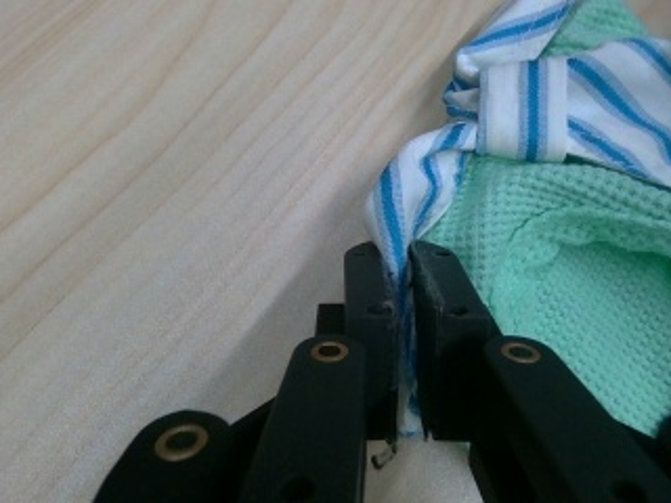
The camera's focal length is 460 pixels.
Work out how far the spot at pixel (458, 82) is from the camera's viewpoint.
Answer: 11.9 centimeters
So which is further, the spot at pixel (332, 49) or the spot at pixel (539, 70)?
Answer: the spot at pixel (332, 49)
Please tell me the depth of the spot at pixel (256, 348) as seen from the camera.
Answer: 11.0 centimeters
How much distance separates the camera from the spot at pixel (556, 338)?
Answer: 9.2 centimeters
